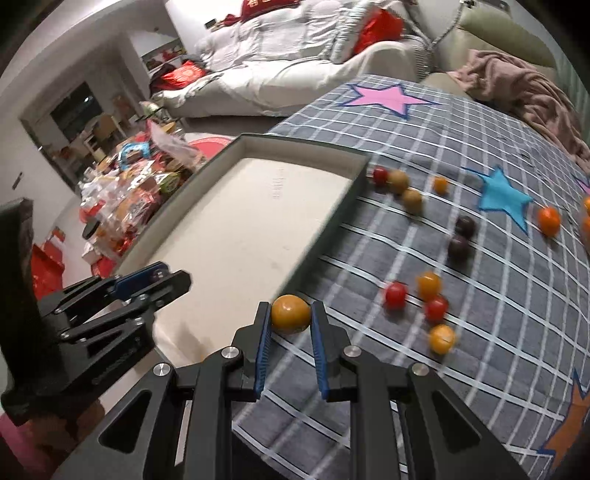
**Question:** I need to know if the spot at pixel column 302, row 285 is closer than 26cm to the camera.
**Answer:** Yes

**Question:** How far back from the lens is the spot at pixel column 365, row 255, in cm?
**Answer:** Approx. 20.4cm

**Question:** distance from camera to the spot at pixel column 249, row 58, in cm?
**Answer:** Approx. 145.7cm

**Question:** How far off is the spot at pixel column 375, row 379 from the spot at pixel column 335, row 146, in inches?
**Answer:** Approx. 10.3in

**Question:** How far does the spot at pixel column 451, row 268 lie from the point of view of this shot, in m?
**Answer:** Approx. 0.173m

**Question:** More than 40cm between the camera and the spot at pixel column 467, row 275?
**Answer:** No

